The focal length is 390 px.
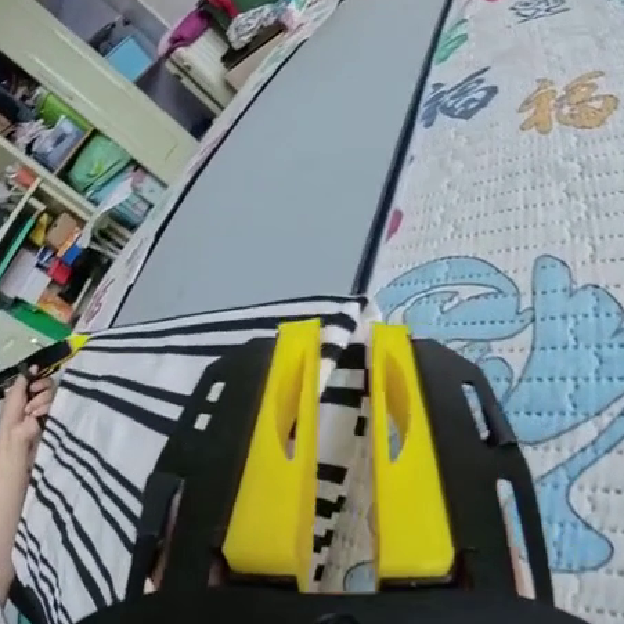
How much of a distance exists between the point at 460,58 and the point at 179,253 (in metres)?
0.533

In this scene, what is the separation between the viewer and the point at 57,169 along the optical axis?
9.520 ft

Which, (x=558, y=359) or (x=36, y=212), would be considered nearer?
(x=558, y=359)

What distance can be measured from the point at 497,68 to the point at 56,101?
3.842 m

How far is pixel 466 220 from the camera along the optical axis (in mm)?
299

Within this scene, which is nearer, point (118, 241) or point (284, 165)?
point (284, 165)

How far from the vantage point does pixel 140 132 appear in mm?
3334

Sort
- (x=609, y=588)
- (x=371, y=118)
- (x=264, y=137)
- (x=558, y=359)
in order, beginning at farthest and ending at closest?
(x=264, y=137) > (x=371, y=118) > (x=558, y=359) > (x=609, y=588)

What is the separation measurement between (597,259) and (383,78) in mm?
460

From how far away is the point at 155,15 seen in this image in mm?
2926

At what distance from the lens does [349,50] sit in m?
0.759

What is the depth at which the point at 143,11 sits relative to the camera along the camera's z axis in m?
2.936

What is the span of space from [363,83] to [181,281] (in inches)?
16.65

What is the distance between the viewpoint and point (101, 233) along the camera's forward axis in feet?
9.980

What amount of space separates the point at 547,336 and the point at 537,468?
7.9 centimetres

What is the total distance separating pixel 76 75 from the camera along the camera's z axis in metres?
2.828

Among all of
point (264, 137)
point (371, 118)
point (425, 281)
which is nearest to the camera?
point (425, 281)

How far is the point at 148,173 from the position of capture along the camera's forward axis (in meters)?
3.513

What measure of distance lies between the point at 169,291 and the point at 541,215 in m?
0.518

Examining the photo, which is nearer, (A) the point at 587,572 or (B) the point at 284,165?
(A) the point at 587,572

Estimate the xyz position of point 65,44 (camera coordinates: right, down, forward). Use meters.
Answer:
(-2.273, -2.452, 2.704)

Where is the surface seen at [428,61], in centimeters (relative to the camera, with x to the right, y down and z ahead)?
(16.2, -36.5, 48.7)

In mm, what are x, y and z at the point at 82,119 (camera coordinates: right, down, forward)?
(-2085, -1748, 2974)
